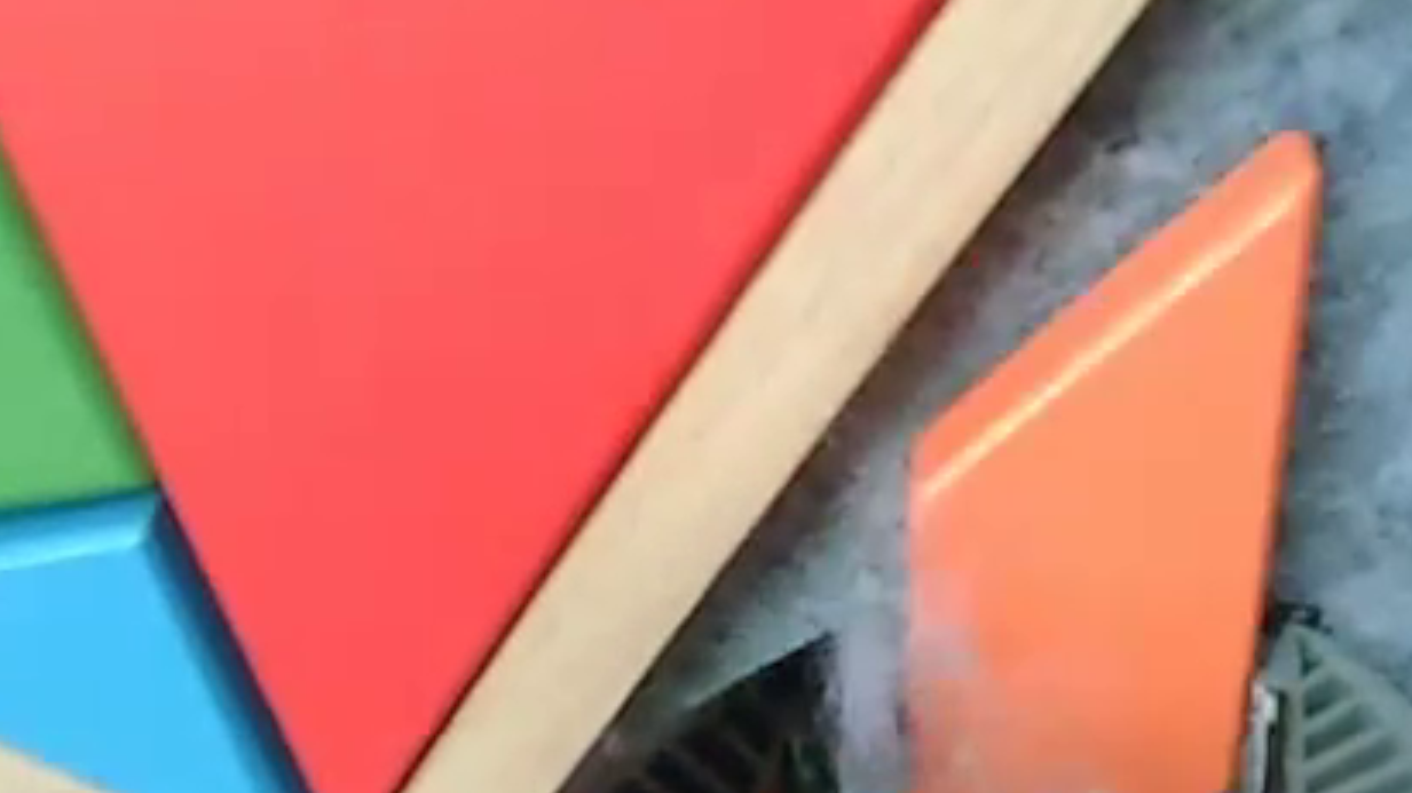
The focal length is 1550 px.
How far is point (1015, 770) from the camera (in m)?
0.116
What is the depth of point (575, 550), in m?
0.109
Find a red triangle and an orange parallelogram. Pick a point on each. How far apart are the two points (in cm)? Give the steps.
Red triangle: pixel (410, 152), depth ≈ 9.5 cm
Orange parallelogram: pixel (1097, 485), depth ≈ 10.5 cm
Difference across the image ≈ 4.8 cm
Depth difference = 10.5 - 9.5 = 1.0 cm
Straight-line distance = √(difference across the image² + depth difference²) = √(4.8² + 1.0²) = 4.9 cm
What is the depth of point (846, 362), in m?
0.101
